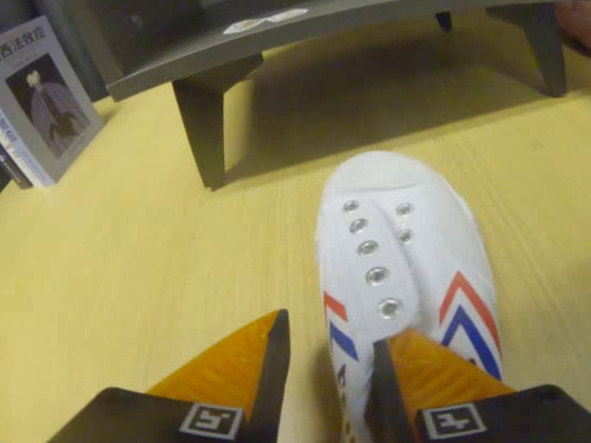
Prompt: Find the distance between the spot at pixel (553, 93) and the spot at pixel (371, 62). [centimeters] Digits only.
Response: 21.6

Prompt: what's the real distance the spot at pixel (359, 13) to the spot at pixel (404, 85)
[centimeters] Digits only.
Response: 16.7

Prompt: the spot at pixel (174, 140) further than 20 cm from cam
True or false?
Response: True

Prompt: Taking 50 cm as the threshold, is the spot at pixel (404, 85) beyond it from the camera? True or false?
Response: False

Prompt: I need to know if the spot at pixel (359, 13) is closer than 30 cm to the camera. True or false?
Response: True

